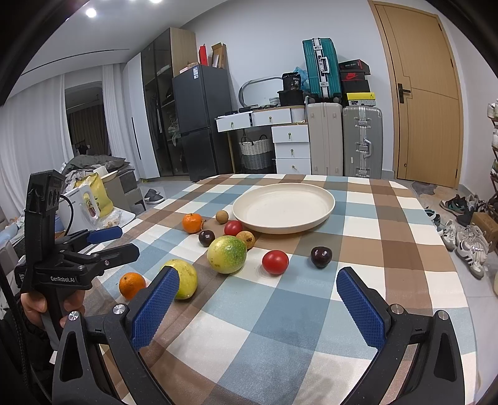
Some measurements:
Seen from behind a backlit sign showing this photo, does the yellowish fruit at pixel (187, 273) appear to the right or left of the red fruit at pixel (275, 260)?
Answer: Right
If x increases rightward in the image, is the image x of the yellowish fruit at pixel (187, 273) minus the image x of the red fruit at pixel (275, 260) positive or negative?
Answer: Negative
